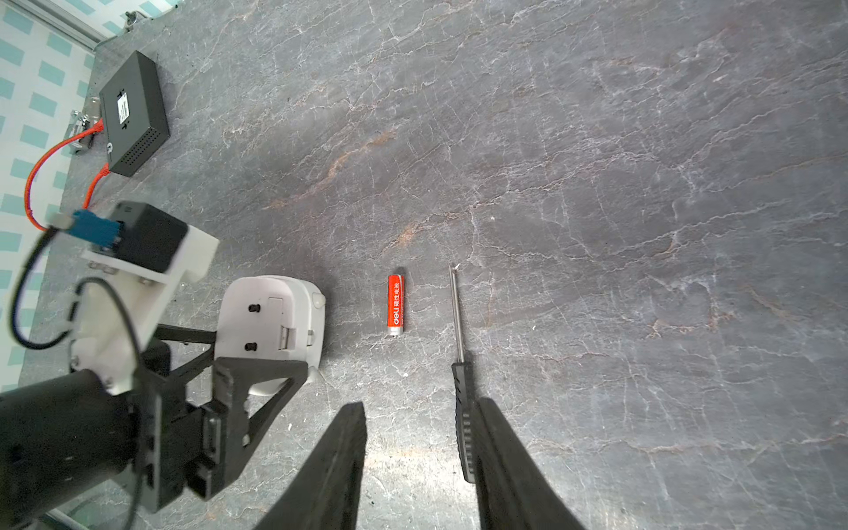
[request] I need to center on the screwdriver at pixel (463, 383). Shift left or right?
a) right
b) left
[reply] a) right
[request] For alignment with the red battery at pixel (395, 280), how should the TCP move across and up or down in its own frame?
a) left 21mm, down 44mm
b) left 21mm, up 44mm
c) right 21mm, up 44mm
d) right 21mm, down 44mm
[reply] a) left 21mm, down 44mm
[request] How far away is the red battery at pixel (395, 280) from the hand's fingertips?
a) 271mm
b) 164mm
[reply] b) 164mm
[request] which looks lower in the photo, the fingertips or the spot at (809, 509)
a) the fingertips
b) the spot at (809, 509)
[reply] b) the spot at (809, 509)
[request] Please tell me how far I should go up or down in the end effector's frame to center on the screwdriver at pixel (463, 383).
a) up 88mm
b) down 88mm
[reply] b) down 88mm
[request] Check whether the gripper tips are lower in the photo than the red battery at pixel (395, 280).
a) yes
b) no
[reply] a) yes
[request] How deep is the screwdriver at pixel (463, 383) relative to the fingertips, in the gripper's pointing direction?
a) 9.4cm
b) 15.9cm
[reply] a) 9.4cm
